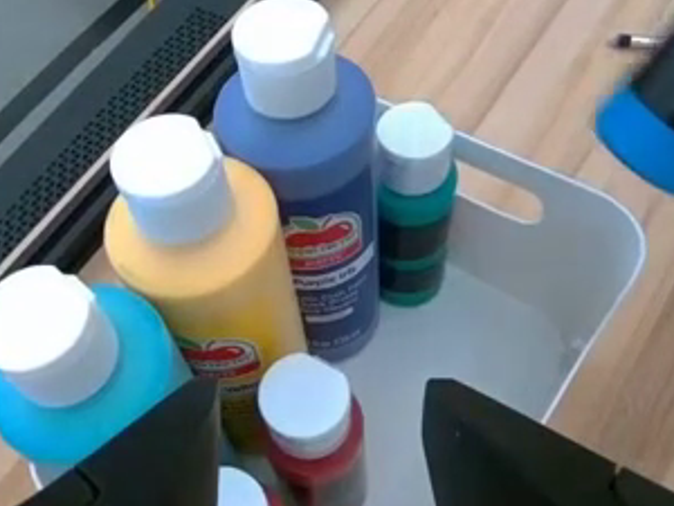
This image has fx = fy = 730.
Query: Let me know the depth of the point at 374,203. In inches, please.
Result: 9.9 in
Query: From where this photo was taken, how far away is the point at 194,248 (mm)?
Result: 190 mm
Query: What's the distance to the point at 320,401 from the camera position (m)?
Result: 0.208 m
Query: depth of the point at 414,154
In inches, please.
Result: 10.2 in
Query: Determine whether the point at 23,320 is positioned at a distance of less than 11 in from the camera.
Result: yes
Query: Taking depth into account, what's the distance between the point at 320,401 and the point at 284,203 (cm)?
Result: 6.0 cm
